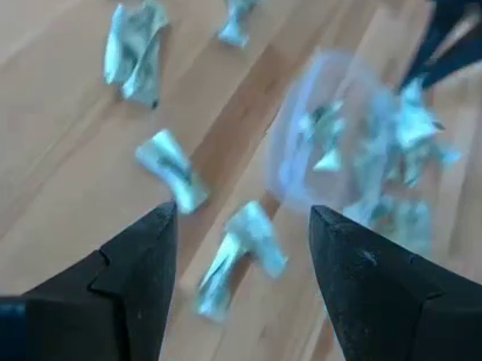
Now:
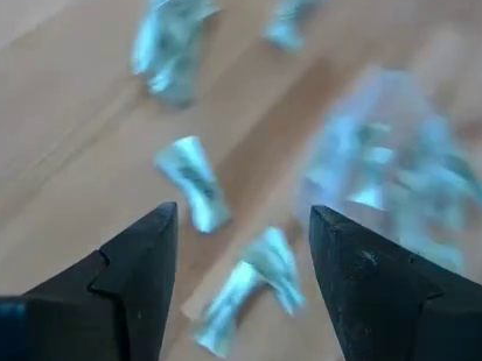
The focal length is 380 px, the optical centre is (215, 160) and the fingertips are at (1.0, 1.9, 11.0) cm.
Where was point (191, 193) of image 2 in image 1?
[172, 180]
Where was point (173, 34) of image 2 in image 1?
[134, 46]
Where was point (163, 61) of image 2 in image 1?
[130, 69]
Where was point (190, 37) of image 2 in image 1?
[149, 47]
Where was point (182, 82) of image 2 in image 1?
[149, 85]
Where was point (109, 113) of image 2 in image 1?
[89, 120]
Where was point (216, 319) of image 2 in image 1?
[210, 287]
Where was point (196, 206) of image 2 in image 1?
[178, 191]
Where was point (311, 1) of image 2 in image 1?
[250, 3]
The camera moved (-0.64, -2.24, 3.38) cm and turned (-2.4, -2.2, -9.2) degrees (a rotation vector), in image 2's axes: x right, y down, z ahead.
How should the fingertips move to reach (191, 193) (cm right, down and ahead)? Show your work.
Match in image 1: (172, 180)
Lens distortion: small
Without the rotation = (172, 180) rotated by (2.4, 2.2, 9.2) degrees = (185, 158)
Parallax in y = 158 - 193 = -35 px
Pixels from centre = 158 - 160 = -2 px
Depth = (focal length * move down - pixels from centre * move ahead) / parallax = (380 * (-2.24) - (-2) * 3.38) / (-35) = (-851.2 - (-6.76)) / (-35) = -844.44 / (-35) = 24.1 cm
Right of the camera = (x - centre x) * depth / focal length = (191 - 215) * 24.1 / 380 = -1.5 cm
Down from the camera = (y - centre y) * depth / focal length = (193 - 160) * 24.1 / 380 = 2.1 cm
From the fingertips = (right, down, depth) - fingertips = (-1.5, 2.1, 24.1) - (1.0, 1.9, 11.0) = (-2.5, 0.2, 13.1) cm
Would closing now pinch that exact spot? no
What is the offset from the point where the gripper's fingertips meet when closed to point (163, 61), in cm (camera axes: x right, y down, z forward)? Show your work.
Match in image 1: (130, 69)
Lens distortion: small
Without the rotation = (130, 69) rotated by (2.4, 2.2, 9.2) degrees = (161, 41)
Parallax in y = 41 - 61 = -20 px
Pixels from centre = 41 - 160 = -119 px
Depth = (focal length * move down - pixels from centre * move ahead) / parallax = (380 * (-2.24) - (-119) * 3.38) / (-20) = (-851.2 - (-402.22)) / (-20) = -448.98 / (-20) = 22.4 cm
Right of the camera = (x - centre x) * depth / focal length = (163 - 215) * 22.4 / 380 = -3.1 cm
Down from the camera = (y - centre y) * depth / focal length = (61 - 160) * 22.4 / 380 = -5.8 cm
From the fingertips = (right, down, depth) - fingertips = (-3.1, -5.8, 22.4) - (1.0, 1.9, 11.0) = (-4.1, -7.7, 11.4) cm
Would closing now pinch that exact spot? no
